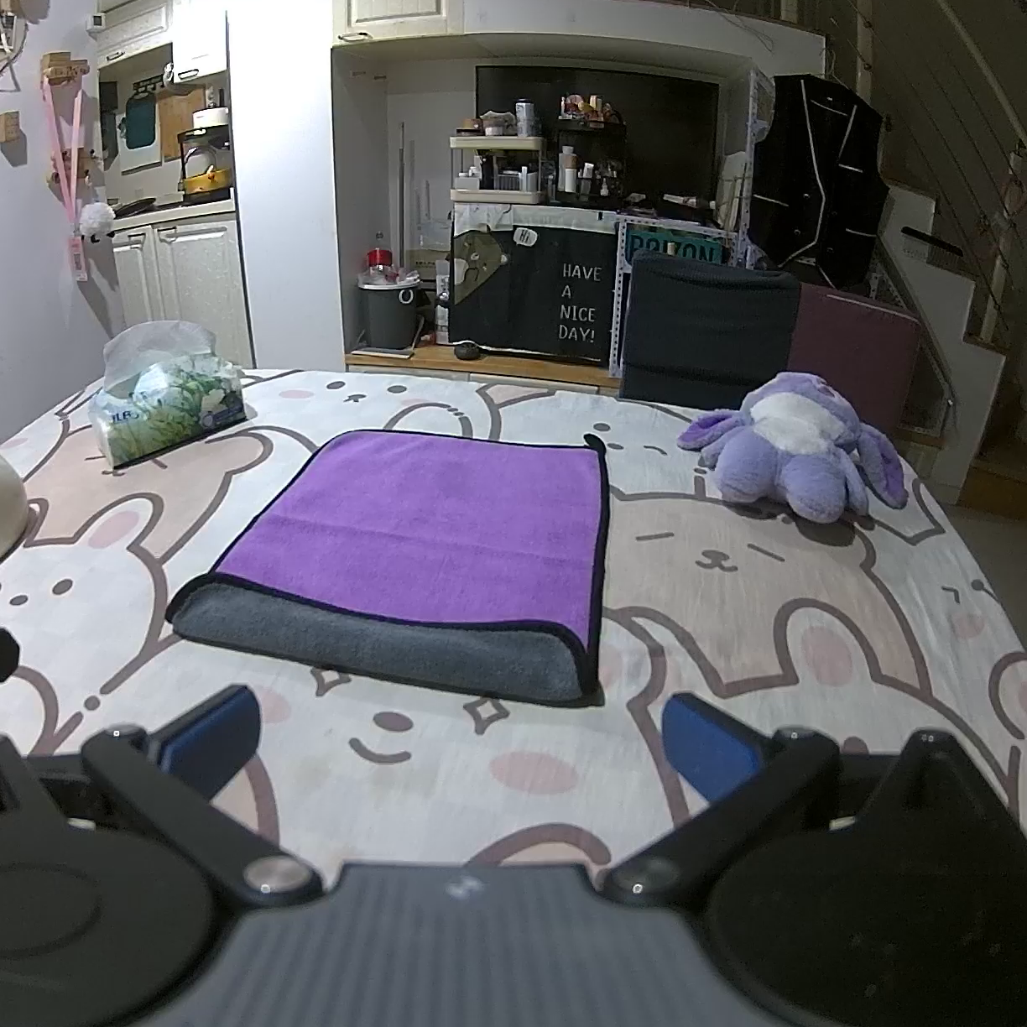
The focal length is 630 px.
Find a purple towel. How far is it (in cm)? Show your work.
Location: (414, 529)
Edges: (236, 539), (602, 568)
Size in the image = √((602 - 236)² + (568 - 539)²) = 367 px
Physical size ≈ 29.9 cm
Distance = focal length · physical size / size in the image = 630 · 29.9 / 367 = 51.3 cm
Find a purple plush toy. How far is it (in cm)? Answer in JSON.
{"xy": [791, 441], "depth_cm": 52.0}
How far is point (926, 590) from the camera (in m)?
0.447
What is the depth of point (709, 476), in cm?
59.8
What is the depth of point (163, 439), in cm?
63.8
